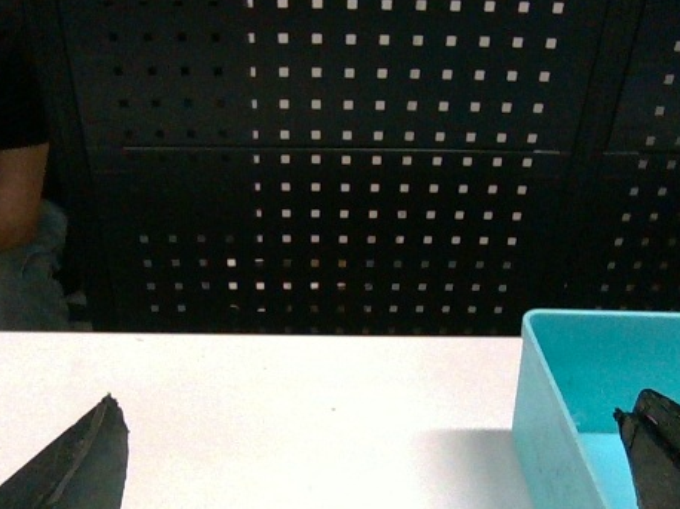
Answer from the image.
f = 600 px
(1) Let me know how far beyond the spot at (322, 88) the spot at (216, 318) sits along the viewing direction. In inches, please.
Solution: 5.2 inches
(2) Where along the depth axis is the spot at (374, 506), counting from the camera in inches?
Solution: 15.0 inches
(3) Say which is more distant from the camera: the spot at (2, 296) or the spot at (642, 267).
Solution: the spot at (2, 296)
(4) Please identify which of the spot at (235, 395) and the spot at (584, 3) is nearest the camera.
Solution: the spot at (235, 395)
